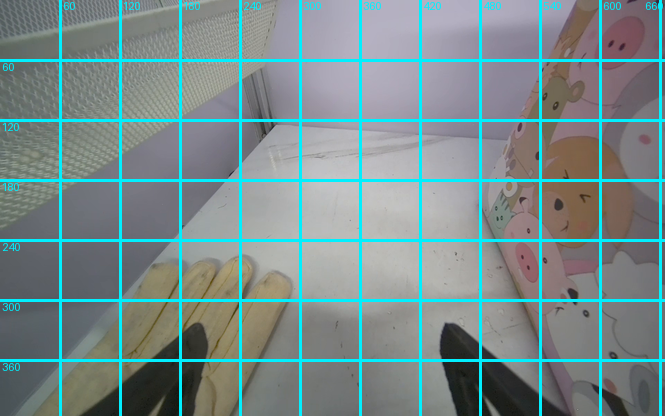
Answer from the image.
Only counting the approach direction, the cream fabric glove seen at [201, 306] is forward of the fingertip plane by 8.1 cm.
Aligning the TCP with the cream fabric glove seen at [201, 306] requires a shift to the left.
